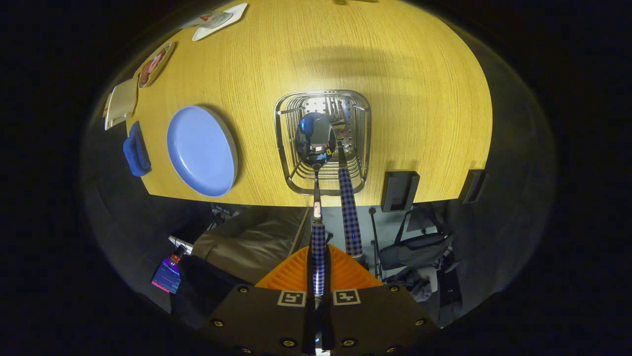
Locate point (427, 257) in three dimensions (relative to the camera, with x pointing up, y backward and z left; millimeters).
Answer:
(-487, -689, -625)

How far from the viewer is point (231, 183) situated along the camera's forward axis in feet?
0.859

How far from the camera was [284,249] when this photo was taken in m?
0.371

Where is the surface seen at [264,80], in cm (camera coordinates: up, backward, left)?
(17.8, -18.4, 8.1)

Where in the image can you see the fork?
(349,213)

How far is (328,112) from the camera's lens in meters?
0.198

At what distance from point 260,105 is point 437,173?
1.044 feet

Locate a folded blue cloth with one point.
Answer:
[135, 153]

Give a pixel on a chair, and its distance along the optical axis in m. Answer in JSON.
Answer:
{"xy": [414, 249], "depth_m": 0.720}

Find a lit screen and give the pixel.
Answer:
(168, 276)

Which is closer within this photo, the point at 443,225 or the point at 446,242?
the point at 446,242

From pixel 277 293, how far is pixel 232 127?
0.277m

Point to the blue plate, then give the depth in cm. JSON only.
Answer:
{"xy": [199, 151], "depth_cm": 26.1}

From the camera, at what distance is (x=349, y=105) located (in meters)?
0.190

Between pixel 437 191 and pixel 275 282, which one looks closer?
pixel 275 282

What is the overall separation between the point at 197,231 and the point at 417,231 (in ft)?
6.582

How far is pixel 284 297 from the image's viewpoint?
61 millimetres

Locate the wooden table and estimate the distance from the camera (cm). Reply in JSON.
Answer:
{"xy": [419, 98], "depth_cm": 16.6}

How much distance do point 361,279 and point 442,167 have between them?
0.828 ft

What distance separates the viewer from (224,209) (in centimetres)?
94.4

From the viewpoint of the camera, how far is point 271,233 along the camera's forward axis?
415mm

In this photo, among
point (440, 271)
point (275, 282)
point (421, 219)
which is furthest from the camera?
point (421, 219)

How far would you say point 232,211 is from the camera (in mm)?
954
